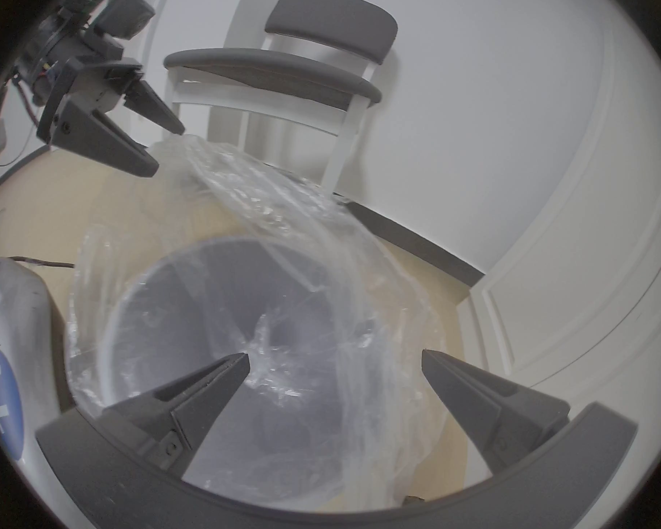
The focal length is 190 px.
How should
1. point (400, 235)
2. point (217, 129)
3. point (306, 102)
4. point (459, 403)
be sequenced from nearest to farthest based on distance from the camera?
point (459, 403)
point (306, 102)
point (217, 129)
point (400, 235)

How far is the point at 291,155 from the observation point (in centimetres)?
72.7

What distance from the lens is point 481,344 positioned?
422mm

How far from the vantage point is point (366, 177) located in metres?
0.692

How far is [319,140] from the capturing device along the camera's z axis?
660 millimetres

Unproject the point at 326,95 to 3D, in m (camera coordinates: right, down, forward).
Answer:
(-0.007, -0.251, 0.218)

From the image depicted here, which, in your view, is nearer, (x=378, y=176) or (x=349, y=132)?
(x=349, y=132)

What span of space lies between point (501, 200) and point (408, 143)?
0.423m

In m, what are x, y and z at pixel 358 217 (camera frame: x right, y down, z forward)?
(0.121, -0.203, 0.786)

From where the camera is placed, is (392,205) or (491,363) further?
(392,205)

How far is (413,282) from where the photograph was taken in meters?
0.643

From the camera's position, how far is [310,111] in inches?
9.25

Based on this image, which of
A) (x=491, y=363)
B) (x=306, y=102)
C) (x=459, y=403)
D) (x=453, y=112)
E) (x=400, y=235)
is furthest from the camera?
(x=400, y=235)

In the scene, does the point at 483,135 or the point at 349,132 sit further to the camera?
the point at 483,135

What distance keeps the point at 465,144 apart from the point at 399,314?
0.622m

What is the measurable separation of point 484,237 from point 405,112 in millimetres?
580

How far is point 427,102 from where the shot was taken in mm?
462

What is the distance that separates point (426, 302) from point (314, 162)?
68.8 cm

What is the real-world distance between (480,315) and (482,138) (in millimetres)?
596

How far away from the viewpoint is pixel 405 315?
1.645ft

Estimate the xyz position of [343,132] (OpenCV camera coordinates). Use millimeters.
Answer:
(21, -205, 254)

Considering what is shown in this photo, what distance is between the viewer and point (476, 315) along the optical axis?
49.8 centimetres

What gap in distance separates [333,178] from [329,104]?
122mm
